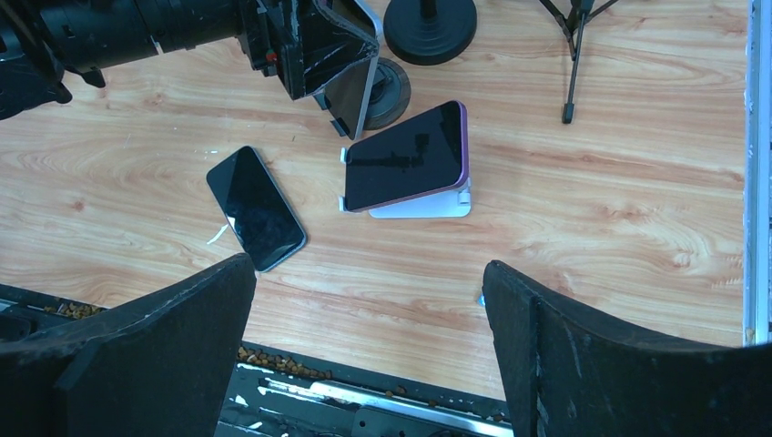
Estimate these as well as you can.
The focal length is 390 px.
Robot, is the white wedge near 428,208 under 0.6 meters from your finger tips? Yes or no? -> yes
